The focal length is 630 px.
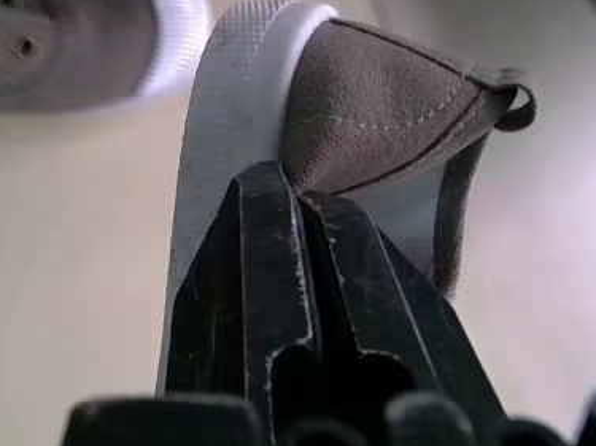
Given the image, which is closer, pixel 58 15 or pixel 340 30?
pixel 340 30

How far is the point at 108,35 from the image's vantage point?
0.211 metres

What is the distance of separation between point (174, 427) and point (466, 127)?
85 millimetres

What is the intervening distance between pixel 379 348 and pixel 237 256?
0.019 metres

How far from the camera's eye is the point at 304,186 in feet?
0.354

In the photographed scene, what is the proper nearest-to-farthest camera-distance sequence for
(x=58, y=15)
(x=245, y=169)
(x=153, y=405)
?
1. (x=153, y=405)
2. (x=245, y=169)
3. (x=58, y=15)

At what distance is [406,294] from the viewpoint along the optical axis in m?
0.072

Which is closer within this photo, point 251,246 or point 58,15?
point 251,246

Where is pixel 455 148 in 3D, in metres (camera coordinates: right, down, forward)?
(0.030, -0.014, 0.121)

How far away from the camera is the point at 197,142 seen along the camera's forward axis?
0.121 m

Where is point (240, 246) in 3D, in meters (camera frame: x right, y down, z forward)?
(-0.007, 0.003, 0.074)

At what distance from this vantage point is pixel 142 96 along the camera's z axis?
21.6 cm

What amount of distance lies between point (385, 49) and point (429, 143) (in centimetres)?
2.0

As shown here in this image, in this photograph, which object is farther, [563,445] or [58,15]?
[58,15]

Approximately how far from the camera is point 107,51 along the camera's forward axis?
21.0 centimetres

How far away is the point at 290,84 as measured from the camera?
111 mm

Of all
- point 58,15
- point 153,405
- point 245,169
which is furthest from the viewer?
point 58,15

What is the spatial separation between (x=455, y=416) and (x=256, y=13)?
0.275ft

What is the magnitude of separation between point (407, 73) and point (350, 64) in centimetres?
1.1

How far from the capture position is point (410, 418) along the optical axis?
0.062 metres

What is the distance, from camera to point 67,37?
7.99 inches

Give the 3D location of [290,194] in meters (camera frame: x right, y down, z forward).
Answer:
(-0.001, -0.004, 0.091)

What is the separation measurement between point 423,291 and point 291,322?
1.8 centimetres
